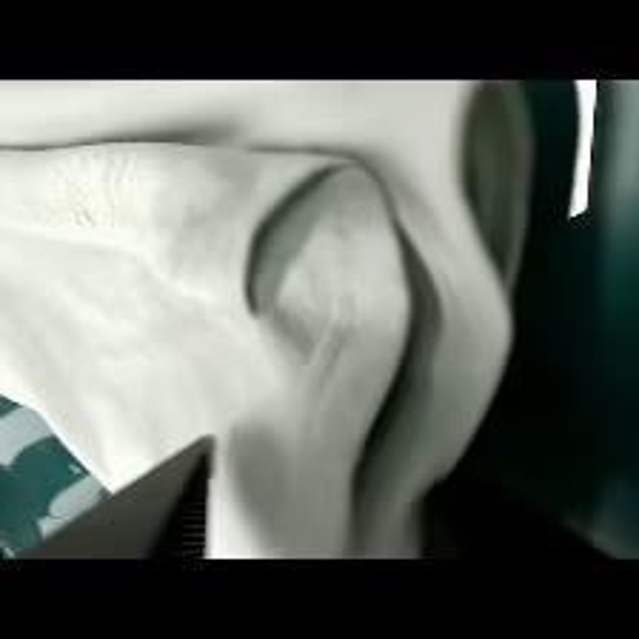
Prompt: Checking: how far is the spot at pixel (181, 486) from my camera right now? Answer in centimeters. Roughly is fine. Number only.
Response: 13

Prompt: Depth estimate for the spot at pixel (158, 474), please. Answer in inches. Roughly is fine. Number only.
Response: 5

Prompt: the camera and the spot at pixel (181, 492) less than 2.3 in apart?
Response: No.

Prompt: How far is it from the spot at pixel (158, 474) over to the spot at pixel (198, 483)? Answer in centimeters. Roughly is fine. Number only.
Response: 1

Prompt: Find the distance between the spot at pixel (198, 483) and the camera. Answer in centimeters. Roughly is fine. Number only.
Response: 14

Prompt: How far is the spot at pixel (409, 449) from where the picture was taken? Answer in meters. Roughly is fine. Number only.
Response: 0.15

